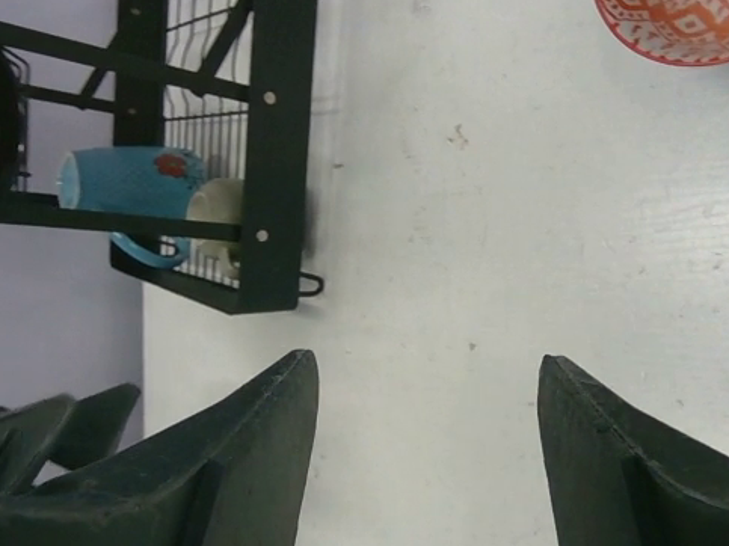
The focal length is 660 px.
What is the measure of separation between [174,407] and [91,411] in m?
0.245

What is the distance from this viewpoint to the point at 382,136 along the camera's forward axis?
0.460 metres

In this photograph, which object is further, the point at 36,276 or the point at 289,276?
the point at 36,276

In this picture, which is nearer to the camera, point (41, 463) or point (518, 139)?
point (518, 139)

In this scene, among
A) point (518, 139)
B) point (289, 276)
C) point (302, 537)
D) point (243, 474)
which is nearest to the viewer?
point (243, 474)

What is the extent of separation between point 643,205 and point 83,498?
0.952 ft

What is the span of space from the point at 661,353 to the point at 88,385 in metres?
0.712

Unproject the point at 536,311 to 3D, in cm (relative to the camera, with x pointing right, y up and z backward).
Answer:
(9.5, -2.1, -35.3)

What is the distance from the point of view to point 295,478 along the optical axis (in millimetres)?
128

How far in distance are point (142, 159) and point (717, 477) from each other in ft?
1.904

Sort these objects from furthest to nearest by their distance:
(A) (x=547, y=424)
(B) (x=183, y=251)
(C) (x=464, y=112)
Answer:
(B) (x=183, y=251) → (C) (x=464, y=112) → (A) (x=547, y=424)

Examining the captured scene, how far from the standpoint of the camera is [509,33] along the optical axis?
1.212 ft

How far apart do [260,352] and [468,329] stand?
254mm

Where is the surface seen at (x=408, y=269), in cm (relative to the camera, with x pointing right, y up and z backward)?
(3.0, 0.2, -43.8)

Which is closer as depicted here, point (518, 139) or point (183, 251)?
point (518, 139)

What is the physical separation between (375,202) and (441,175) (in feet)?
0.224

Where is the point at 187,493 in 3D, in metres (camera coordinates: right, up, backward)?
(-0.020, -0.025, -0.075)

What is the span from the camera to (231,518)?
0.293 ft

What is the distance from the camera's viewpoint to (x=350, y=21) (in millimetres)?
487

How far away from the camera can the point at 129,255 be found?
669 millimetres

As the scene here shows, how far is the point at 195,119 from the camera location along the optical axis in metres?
0.637

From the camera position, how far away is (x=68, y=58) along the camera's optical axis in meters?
0.388

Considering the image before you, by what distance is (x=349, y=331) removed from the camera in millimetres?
489
